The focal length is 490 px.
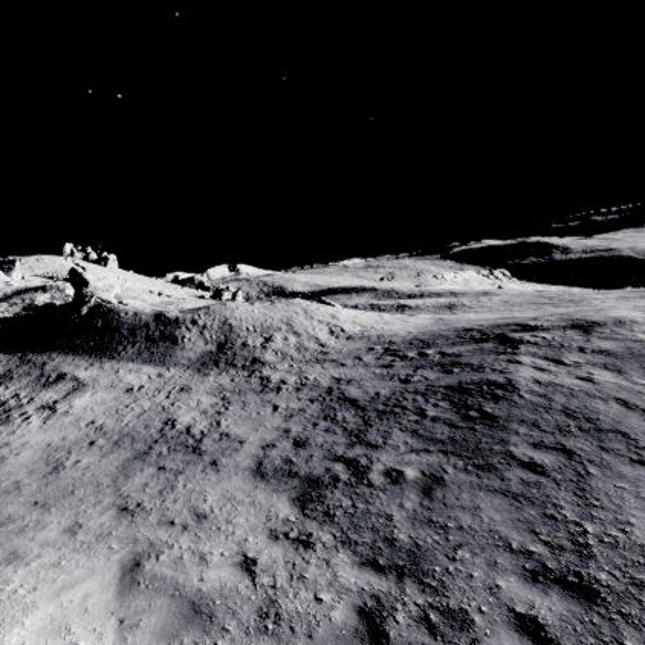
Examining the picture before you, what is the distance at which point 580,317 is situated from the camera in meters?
23.9

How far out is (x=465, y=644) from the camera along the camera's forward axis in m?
6.61

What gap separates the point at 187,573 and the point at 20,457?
972cm

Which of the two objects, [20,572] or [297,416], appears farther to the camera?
[297,416]

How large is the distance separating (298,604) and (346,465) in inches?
175

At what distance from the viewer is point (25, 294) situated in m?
44.7

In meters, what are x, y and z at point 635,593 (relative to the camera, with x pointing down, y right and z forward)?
(3.45, 4.00, 7.11)

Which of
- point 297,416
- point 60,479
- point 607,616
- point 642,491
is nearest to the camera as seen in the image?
point 607,616

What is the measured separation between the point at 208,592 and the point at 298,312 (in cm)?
2772

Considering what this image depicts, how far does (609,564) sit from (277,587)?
4.73 meters

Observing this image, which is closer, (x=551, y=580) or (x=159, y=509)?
(x=551, y=580)

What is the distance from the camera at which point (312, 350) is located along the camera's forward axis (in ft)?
87.6

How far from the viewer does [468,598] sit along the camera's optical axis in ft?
24.0

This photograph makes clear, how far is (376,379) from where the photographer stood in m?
18.8

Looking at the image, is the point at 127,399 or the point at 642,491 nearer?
the point at 642,491

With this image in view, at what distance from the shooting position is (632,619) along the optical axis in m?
6.73

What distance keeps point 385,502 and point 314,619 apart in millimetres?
3168

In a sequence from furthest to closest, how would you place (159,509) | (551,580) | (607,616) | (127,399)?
(127,399)
(159,509)
(551,580)
(607,616)

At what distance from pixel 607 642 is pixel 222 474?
802 centimetres

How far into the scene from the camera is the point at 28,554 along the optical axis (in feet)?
29.9

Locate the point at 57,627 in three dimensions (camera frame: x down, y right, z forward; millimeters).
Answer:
(4187, -3702, 7069)

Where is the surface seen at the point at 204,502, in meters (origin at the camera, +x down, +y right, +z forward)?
(3.73, -2.54, 10.67)

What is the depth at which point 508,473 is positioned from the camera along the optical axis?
1034cm
